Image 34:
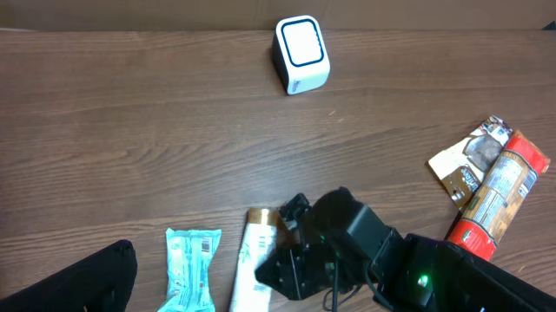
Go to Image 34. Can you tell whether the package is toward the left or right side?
right
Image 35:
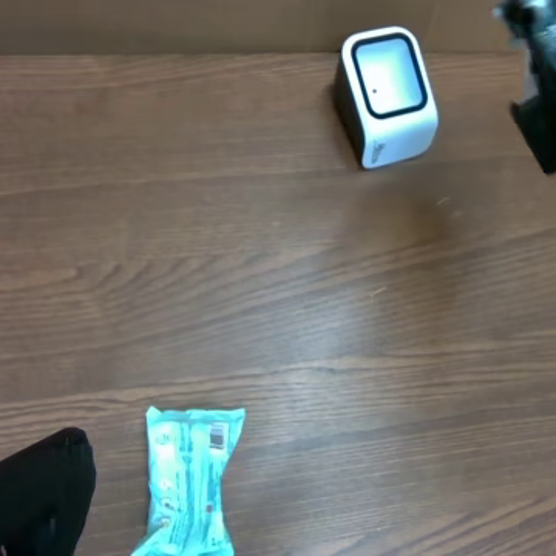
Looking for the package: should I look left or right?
left
